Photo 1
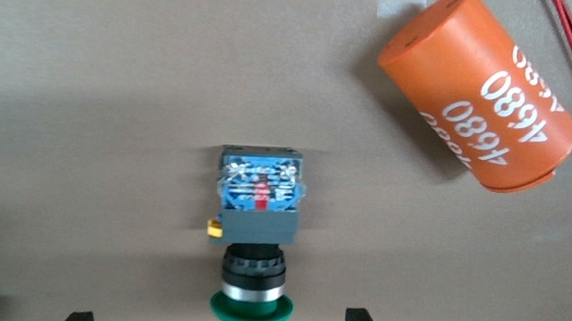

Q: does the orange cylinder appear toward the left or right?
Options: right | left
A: right
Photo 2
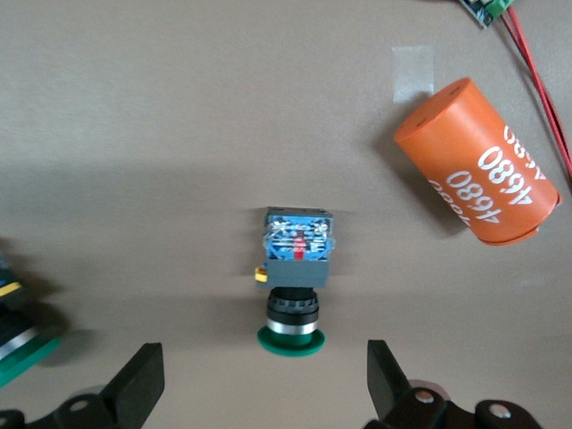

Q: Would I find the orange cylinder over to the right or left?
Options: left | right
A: right
